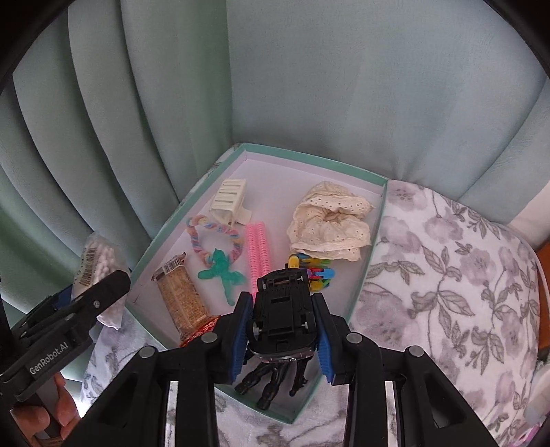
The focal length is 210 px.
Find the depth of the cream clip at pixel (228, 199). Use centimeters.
Maybe 22.5 cm.

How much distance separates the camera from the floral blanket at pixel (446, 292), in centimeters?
Maybe 18.6 cm.

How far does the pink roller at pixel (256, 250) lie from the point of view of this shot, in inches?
8.5 in or so.

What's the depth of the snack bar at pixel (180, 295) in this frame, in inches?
7.7 in.

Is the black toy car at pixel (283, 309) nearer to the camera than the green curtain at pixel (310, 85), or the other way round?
The nearer one is the black toy car.

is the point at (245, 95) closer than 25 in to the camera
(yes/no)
yes

